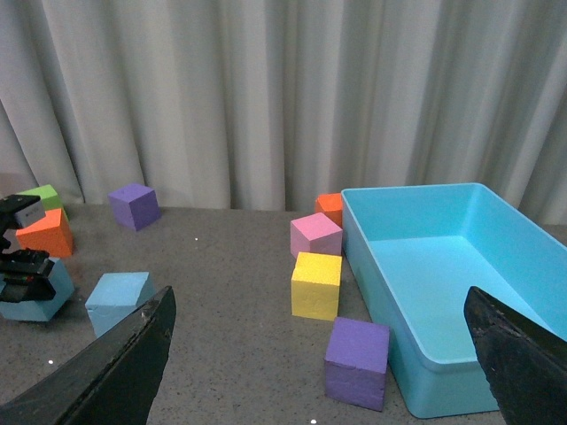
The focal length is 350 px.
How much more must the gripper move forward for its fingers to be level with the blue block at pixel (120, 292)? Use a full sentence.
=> Only counting the approach direction, the blue block at pixel (120, 292) is forward of the fingertip plane by 23.7 centimetres.
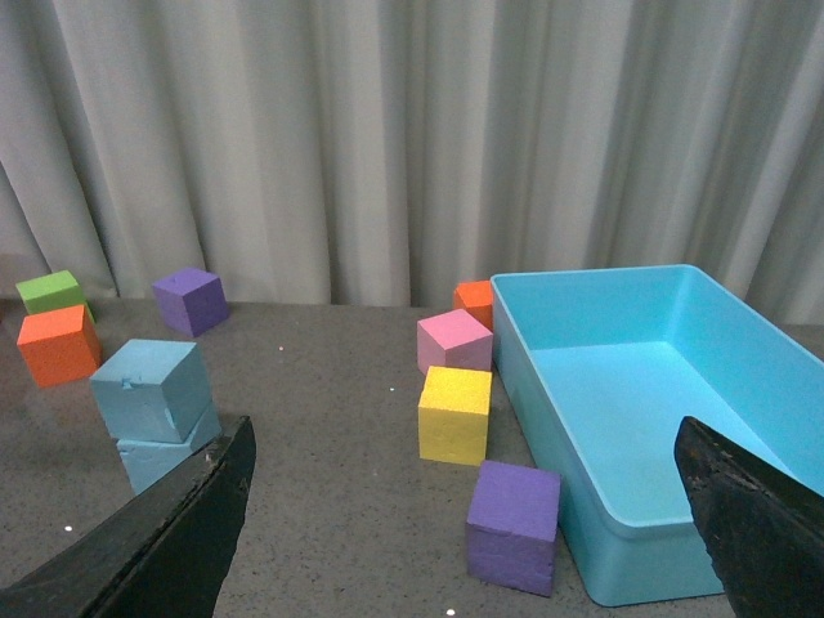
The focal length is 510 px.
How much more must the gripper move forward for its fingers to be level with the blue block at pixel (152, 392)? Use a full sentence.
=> Only counting the approach direction, the blue block at pixel (152, 392) is forward of the fingertip plane by 21.7 centimetres.
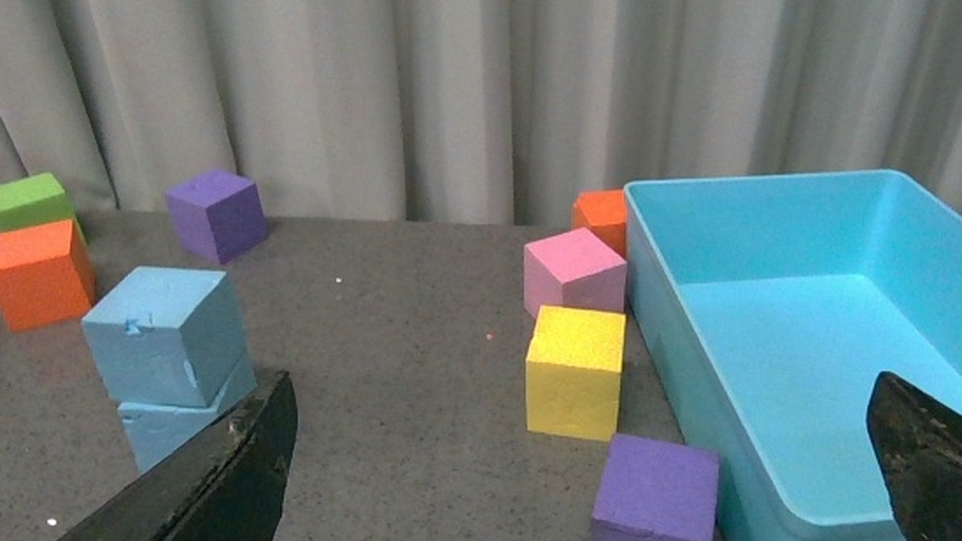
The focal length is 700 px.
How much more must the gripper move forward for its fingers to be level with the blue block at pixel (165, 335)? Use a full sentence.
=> Only counting the approach direction, the blue block at pixel (165, 335) is forward of the fingertip plane by 21.9 centimetres.
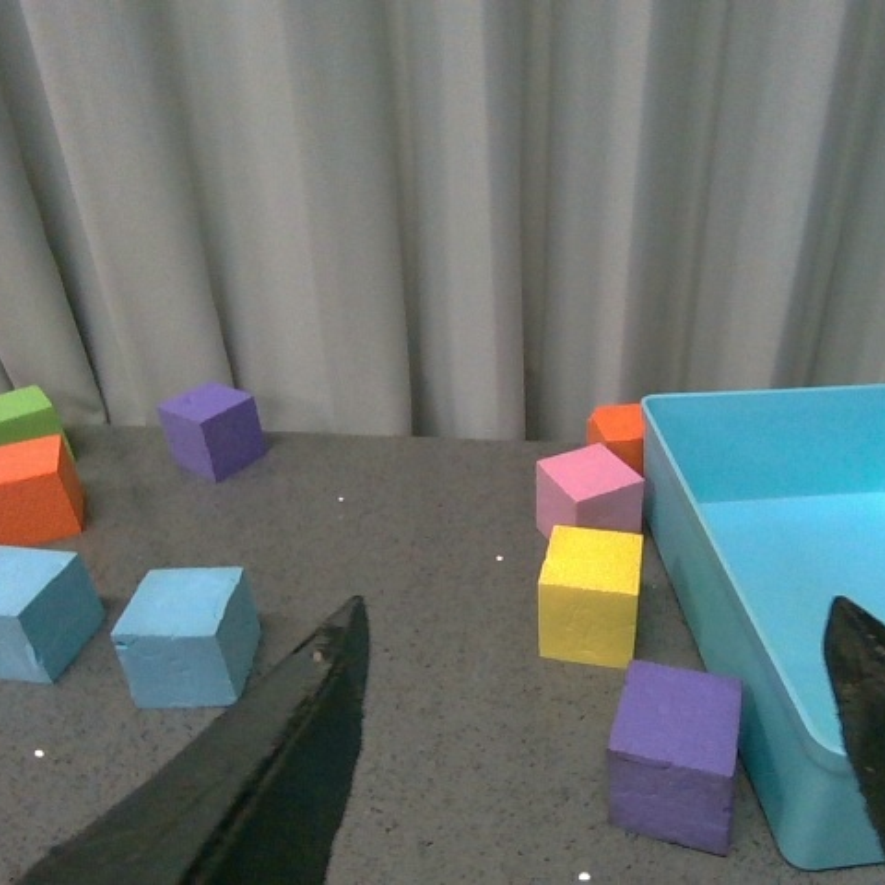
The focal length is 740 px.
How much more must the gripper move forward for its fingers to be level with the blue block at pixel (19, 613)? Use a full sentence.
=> Only counting the approach direction, the blue block at pixel (19, 613) is forward of the fingertip plane by 23.9 centimetres.
